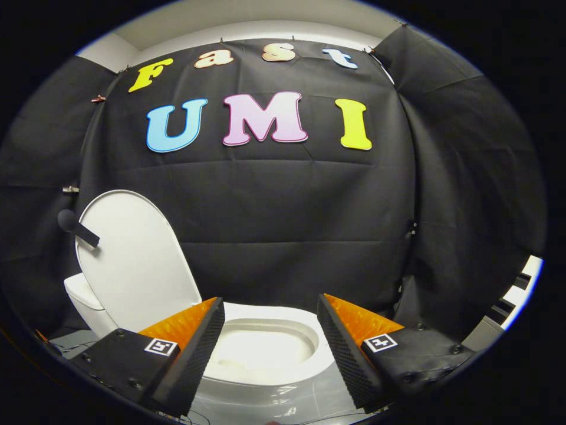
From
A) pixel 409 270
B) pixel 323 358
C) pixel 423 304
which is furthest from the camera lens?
pixel 409 270

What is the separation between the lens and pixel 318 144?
0.782 m

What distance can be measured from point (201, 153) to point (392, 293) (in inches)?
49.84

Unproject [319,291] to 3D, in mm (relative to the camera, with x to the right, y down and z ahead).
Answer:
(176, 419, 817)

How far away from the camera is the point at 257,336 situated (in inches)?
19.25

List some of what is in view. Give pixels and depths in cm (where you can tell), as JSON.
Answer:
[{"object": "white oval ceramic toilet bowl", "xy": [266, 348], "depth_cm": 44.5}, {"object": "white cistern", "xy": [83, 295]}, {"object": "black cloth booth wall", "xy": [300, 207], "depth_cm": 79.2}]

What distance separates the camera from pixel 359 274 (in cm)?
82.8

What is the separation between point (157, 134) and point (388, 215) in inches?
46.79

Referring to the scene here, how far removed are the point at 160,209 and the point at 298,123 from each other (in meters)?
0.753

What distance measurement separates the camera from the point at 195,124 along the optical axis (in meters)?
0.741

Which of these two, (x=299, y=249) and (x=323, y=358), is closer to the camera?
(x=323, y=358)

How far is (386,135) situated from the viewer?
79.0 cm

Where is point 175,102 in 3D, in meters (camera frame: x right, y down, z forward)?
(-0.533, -0.661, 0.724)

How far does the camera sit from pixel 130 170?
2.338 ft

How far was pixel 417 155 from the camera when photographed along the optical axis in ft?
2.552

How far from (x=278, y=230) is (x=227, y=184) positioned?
0.302m

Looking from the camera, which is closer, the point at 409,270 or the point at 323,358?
the point at 323,358

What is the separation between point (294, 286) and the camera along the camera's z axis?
2.644ft
